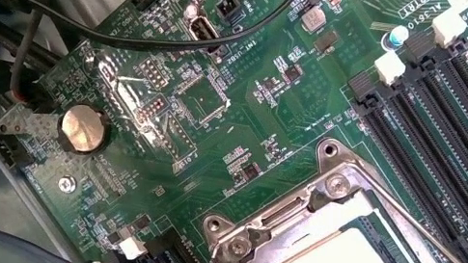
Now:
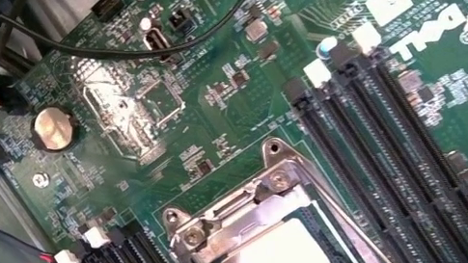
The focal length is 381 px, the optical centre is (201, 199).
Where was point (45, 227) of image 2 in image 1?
[71, 236]
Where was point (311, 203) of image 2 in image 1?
[373, 211]
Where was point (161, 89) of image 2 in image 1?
[204, 84]
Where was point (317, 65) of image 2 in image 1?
[391, 57]
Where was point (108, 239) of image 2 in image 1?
[145, 250]
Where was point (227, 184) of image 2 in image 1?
[276, 190]
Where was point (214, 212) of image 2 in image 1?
[263, 220]
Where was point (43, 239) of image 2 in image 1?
[70, 249]
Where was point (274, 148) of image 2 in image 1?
[329, 151]
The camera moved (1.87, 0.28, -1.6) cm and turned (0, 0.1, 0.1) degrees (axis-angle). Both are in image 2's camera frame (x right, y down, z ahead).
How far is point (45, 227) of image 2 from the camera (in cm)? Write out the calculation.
Same point in image 1: (71, 236)
Lens distortion: small
Corrected for the turn = (71, 236) rotated by (0, -0.1, -0.1) degrees = (70, 236)
Parallax in x = 70 - 45 = 25 px
Pixels from centre = 70 - 201 = -131 px
Depth = (focal length * move right - pixels from centre * move ahead) / parallax = (381 * 1.87 - (-131) * (-1.6)) / 25 = (712.47 - 209.6) / 25 = 502.87 / 25 = 20.1 cm
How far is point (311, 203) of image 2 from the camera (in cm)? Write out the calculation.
Same point in image 1: (373, 211)
Lens distortion: small
Corrected for the turn = (373, 211) rotated by (0, -0.1, -0.1) degrees = (372, 211)
Parallax in x = 372 - 311 = 61 px
Pixels from centre = 372 - 201 = 171 px
Depth = (focal length * move right - pixels from centre * move ahead) / parallax = (381 * 1.87 - 171 * (-1.6)) / 61 = (712.47 - (-273.6)) / 61 = 986.07 / 61 = 16.2 cm
